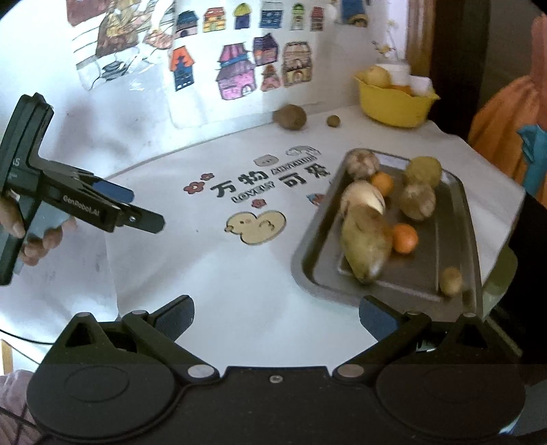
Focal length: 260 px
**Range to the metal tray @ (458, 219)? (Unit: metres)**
0.289 metres

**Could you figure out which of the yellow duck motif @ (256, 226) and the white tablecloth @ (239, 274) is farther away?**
The yellow duck motif

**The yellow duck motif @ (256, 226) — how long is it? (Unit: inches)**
2.8 inches

